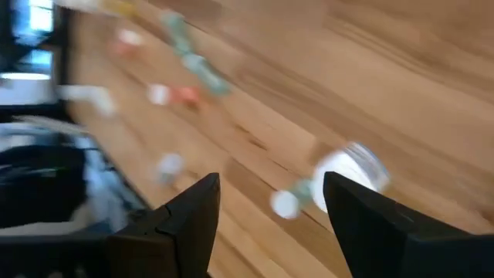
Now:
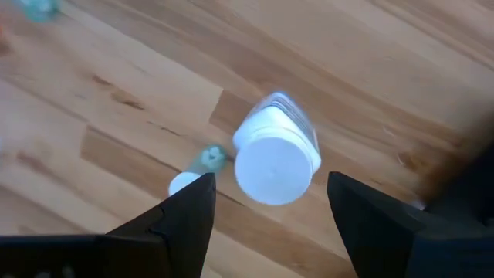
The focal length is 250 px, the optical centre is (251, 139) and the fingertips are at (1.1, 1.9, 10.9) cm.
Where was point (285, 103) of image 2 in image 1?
[357, 151]
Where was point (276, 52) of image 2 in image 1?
[358, 115]
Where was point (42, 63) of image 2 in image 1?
[213, 117]
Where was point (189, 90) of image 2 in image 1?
[295, 138]
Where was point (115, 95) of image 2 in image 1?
[250, 139]
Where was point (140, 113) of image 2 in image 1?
[263, 152]
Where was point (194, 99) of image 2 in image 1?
[297, 144]
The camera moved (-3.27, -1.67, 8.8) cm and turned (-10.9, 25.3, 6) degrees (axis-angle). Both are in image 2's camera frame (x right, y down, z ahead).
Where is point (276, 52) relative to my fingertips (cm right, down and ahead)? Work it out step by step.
Match in image 1: (358, 115)
Lens distortion: small
With the camera's turn undone = (358, 115) rotated by (10.9, -25.3, -6) degrees = (238, 64)
Shift in x = 238 - 276 = -38 px
Pixels from centre = 238 - 251 = -13 px
Depth = (focal length * move right - pixels from centre * move ahead) / shift = (250 * (-3.27) - (-13) * 8.8) / (-38) = (-817.5 - (-114.4)) / (-38) = -703.1 / (-38) = 18.5 cm
Right of the camera = (x - centre x) * depth / focal length = (276 - 251) * 18.5 / 250 = 1.9 cm
Down from the camera = (y - centre y) * depth / focal length = (52 - 139) * 18.5 / 250 = -6.4 cm
From the fingertips = (right, down, depth) - fingertips = (1.9, -6.4, 18.5) - (1.1, 1.9, 10.9) = (0.8, -8.3, 7.6) cm
Is that point where the fingertips would close? no
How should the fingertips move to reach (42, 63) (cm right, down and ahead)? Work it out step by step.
Match in image 1: (213, 117)
Lens distortion: small, but there's too little parallax to triangulate reliably
Depth ~ 21.9 cm
Right of the camera ~ -18.6 cm
Down from the camera ~ -6.8 cm
From the fingertips = (right, down, depth) - fingertips = (-18.6, -6.8, 21.9) - (1.1, 1.9, 10.9) = (-19.7, -8.7, 11.0) cm
Is that point where the fingertips would close? no
